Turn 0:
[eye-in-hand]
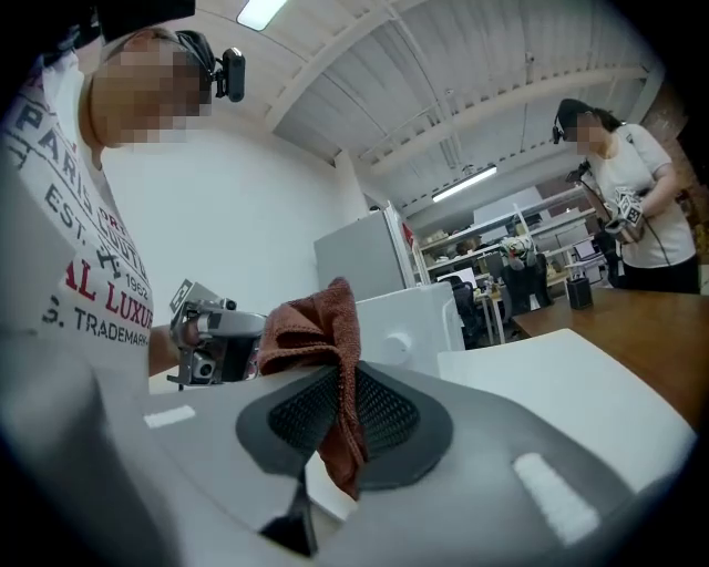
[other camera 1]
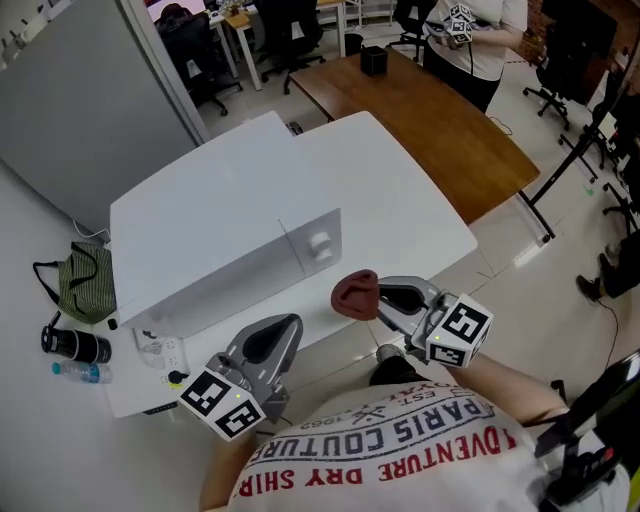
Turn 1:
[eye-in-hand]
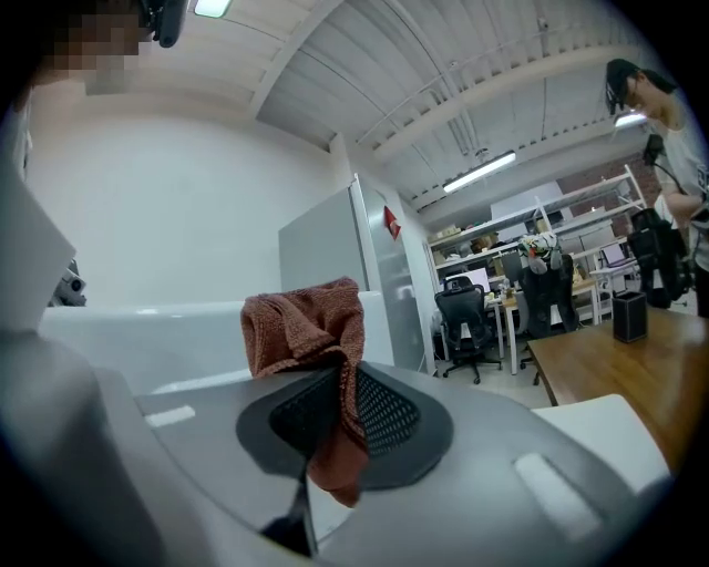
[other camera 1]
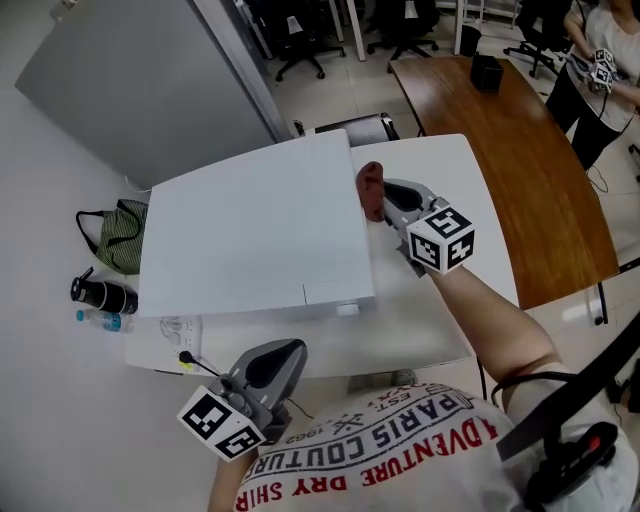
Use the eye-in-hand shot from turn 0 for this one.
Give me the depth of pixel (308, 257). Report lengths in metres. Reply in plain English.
Depth: 1.20 m.
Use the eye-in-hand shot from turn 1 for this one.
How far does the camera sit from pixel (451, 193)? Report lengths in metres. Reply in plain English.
The camera is 2.90 m from pixel (451, 193).
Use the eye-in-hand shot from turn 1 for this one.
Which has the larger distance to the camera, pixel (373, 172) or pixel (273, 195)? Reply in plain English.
Pixel (373, 172) is further.
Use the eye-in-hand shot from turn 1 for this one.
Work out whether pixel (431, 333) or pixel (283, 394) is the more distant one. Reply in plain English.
Looks like pixel (431, 333).
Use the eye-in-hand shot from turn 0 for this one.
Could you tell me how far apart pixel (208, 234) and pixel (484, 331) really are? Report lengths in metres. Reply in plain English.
It comes to 3.41 m.
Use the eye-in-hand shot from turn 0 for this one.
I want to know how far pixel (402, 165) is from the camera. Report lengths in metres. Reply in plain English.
It's 2.26 m away.
